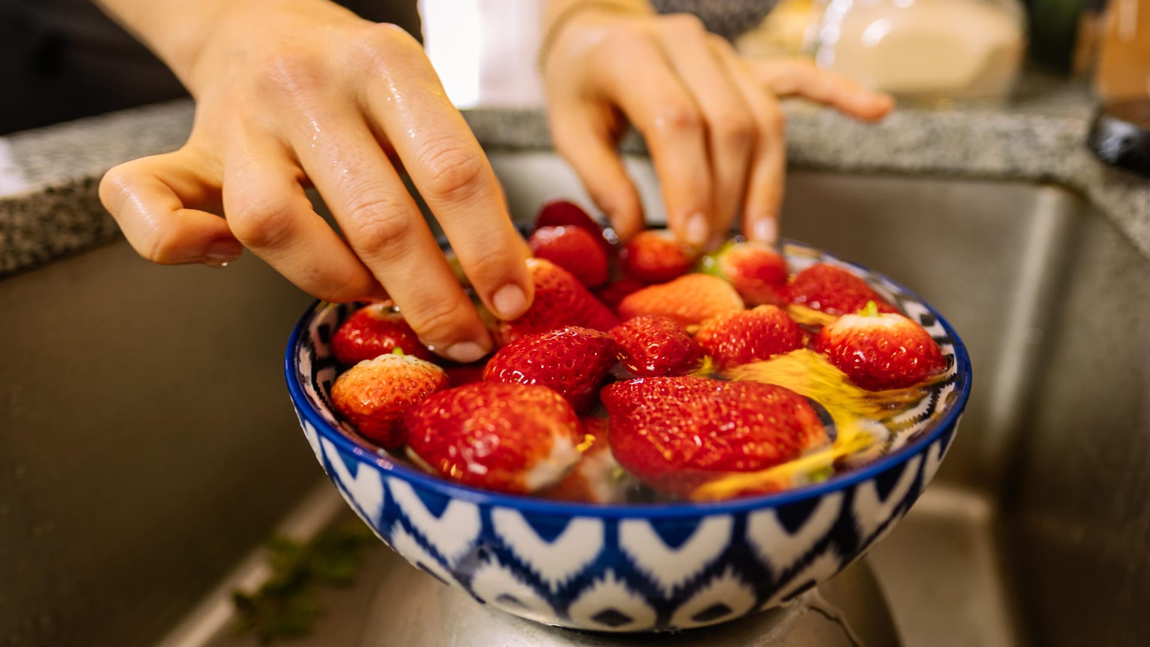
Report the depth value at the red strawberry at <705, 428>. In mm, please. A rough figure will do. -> 228 mm
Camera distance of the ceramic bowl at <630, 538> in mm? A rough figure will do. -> 196 mm
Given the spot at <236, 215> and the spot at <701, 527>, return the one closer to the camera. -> the spot at <701, 527>
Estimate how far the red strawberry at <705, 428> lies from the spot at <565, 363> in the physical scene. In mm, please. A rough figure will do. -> 47 mm
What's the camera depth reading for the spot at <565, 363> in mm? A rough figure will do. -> 254 mm
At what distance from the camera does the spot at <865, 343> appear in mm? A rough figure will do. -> 268 mm
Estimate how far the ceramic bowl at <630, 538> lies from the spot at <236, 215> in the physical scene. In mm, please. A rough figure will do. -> 154 mm
